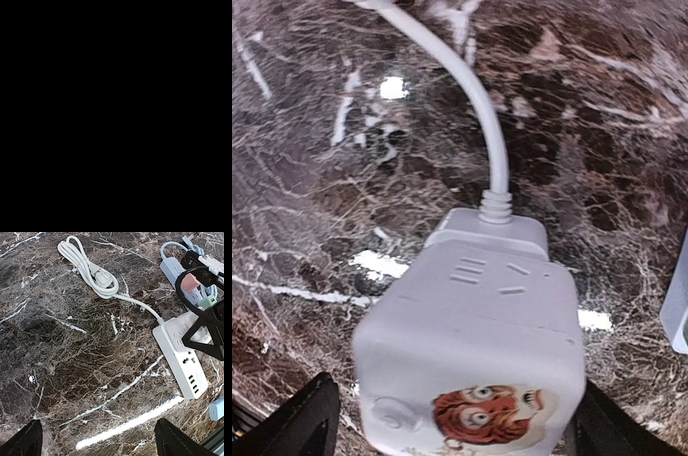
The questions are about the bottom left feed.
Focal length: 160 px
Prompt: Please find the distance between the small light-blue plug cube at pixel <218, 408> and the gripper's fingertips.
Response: 316 mm

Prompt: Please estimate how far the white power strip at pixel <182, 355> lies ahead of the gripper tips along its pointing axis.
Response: 172 mm

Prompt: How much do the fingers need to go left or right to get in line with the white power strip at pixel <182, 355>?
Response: 154 mm right

